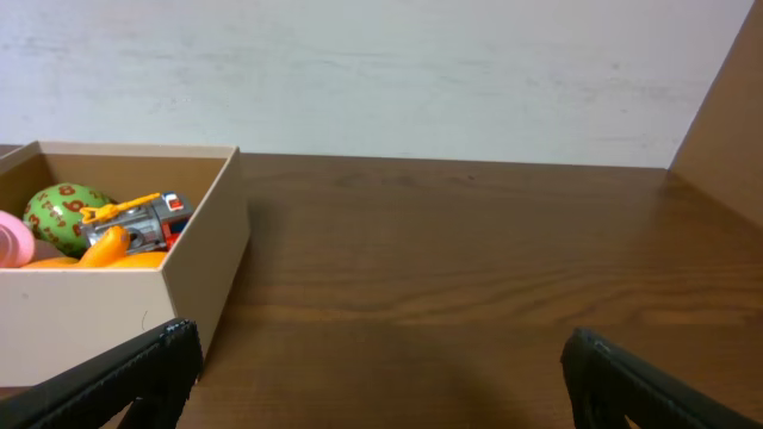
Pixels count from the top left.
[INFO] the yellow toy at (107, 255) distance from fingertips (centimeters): 26.9
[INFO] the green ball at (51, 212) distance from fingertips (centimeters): 36.1
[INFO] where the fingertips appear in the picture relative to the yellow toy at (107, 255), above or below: below
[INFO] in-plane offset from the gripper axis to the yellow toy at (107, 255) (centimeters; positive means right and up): -19.7, -7.3
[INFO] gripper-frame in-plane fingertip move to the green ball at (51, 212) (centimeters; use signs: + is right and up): -27.8, -6.3
